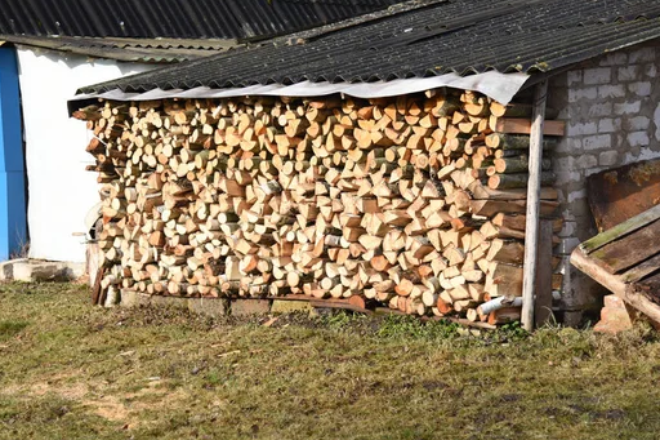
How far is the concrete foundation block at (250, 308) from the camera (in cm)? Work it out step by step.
Edges: (229, 307), (270, 307)
True size ≈ 34.8 cm
Size in the image = 270 - 229 = 41 px
Focal length ≈ 1230 px
Distance = focal length * true size / size in the image = 1230 * 34.8 / 41 = 1044.0 cm
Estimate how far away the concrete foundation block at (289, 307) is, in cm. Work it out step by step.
Edges: (271, 306), (312, 307)
True size ≈ 33.2 cm
Size in the image = sqrt((312 - 271)^2 + (307 - 306)^2) = 41 px
Distance = focal length * true size / size in the image = 1230 * 33.2 / 41 = 996.0 cm
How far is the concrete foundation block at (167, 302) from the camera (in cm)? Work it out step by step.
Edges: (150, 300), (188, 304)
True size ≈ 34.4 cm
Size in the image = sqrt((188 - 150)^2 + (304 - 300)^2) = 38 px
Distance = focal length * true size / size in the image = 1230 * 34.4 / 38 = 1113.5 cm
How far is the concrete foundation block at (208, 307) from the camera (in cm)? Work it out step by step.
Edges: (187, 306), (228, 308)
True size ≈ 35.3 cm
Size in the image = sqrt((228 - 187)^2 + (308 - 306)^2) = 41 px
Distance = focal length * true size / size in the image = 1230 * 35.3 / 41 = 1059.0 cm
